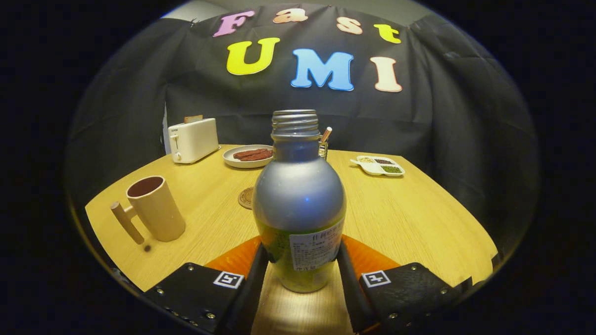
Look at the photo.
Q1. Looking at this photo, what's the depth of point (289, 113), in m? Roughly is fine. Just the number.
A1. 0.08

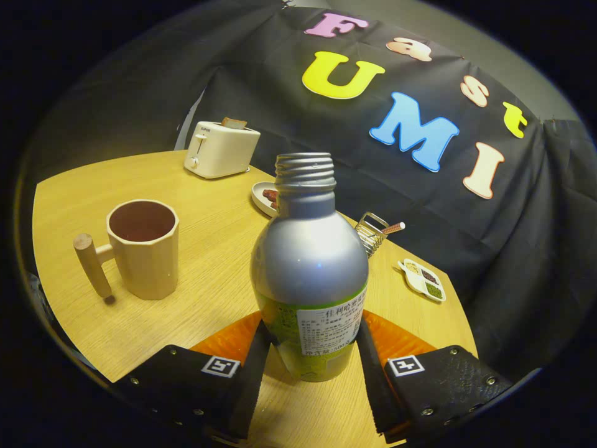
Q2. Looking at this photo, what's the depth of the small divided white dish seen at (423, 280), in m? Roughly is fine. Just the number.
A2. 0.44

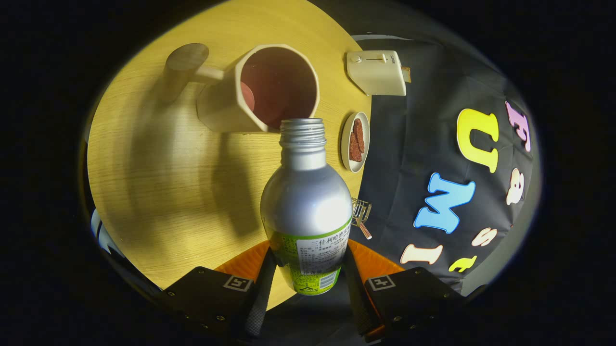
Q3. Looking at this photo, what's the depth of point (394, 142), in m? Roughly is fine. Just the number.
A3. 0.67

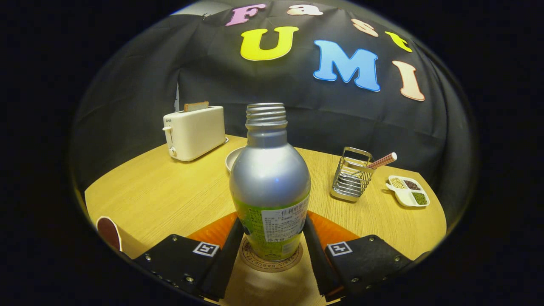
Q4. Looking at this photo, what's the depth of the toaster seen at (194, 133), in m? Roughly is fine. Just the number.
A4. 0.37

